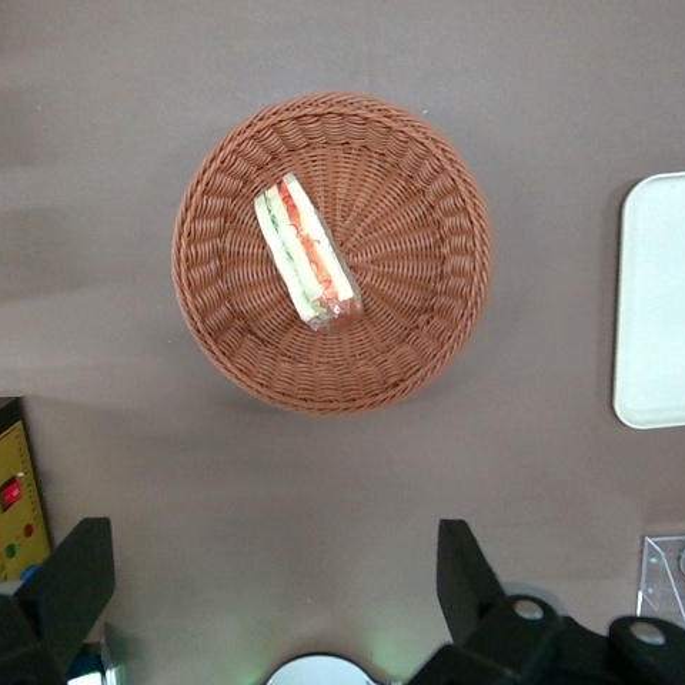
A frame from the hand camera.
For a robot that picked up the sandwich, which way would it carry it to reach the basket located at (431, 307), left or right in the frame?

right

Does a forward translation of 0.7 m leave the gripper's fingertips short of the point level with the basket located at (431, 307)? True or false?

False

